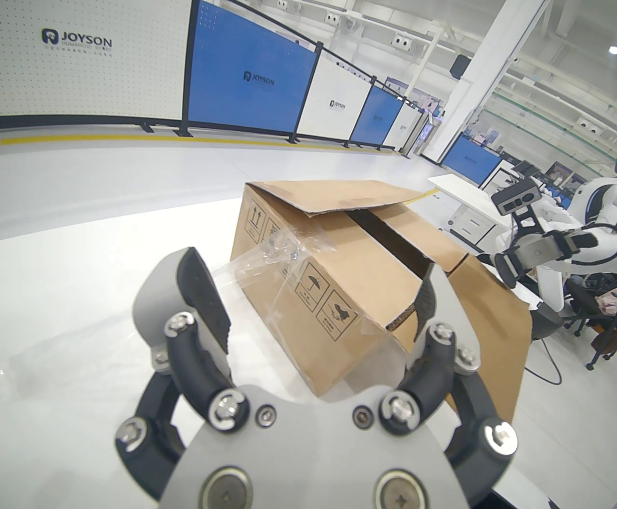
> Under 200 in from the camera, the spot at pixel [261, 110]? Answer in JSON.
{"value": true}
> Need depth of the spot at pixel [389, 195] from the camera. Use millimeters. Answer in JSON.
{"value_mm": 362}
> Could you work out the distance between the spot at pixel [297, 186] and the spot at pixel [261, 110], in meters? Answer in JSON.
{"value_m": 2.86}
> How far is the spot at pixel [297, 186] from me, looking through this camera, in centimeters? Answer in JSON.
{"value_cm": 30}
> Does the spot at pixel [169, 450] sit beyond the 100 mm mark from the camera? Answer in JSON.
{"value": false}
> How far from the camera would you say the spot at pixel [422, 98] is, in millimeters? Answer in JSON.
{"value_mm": 5595}
